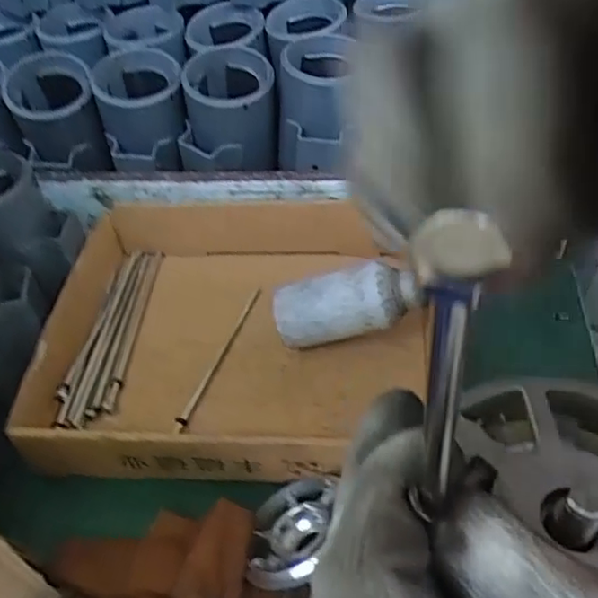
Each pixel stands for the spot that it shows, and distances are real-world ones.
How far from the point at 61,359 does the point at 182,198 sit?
184 mm

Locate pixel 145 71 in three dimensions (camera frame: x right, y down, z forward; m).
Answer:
(-0.144, -0.214, 0.581)

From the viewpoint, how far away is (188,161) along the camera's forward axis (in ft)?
1.87

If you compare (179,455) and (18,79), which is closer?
(179,455)

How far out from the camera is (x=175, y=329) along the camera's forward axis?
1.744ft

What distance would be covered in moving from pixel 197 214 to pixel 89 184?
106 millimetres

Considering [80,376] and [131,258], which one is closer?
[80,376]

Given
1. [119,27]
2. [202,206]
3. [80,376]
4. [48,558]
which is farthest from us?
[119,27]

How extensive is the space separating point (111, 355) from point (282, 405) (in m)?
0.14

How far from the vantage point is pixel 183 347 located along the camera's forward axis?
52.1 cm

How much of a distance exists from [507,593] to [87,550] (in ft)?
1.11

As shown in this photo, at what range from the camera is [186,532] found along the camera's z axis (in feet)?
1.29

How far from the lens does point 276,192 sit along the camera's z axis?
55.5 centimetres

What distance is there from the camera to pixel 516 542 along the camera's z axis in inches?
4.69

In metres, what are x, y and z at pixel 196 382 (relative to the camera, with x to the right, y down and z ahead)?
(-0.082, 0.066, 0.494)

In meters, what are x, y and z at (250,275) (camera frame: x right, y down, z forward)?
(-0.045, -0.022, 0.575)

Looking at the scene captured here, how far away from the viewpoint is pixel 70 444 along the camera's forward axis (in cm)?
40.1

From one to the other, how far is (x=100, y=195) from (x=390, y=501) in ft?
1.70

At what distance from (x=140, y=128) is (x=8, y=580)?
0.40 meters

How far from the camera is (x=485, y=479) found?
0.15 metres

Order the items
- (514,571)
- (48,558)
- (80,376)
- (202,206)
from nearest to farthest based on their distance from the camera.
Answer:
(514,571)
(48,558)
(80,376)
(202,206)

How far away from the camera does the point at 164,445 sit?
396 mm

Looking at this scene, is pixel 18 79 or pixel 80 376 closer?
pixel 80 376
